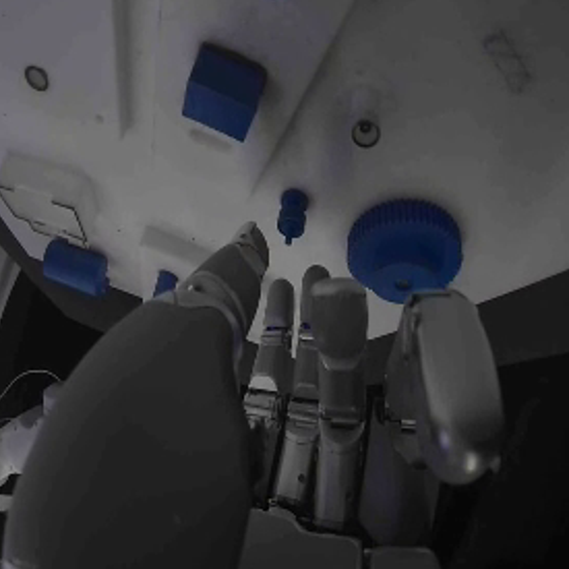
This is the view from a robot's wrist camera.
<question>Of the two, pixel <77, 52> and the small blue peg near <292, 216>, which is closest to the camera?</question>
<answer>Looks like pixel <77, 52>.</answer>
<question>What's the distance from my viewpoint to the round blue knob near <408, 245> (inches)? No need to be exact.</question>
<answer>Depth: 5 inches.</answer>
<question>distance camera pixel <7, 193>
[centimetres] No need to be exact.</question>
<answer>It's about 12 centimetres away.</answer>
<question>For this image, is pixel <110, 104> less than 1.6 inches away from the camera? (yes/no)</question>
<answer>No</answer>
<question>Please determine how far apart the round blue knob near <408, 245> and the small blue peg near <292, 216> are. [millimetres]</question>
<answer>~54 millimetres</answer>
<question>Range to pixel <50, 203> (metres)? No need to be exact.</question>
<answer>It's about 0.13 metres away.</answer>
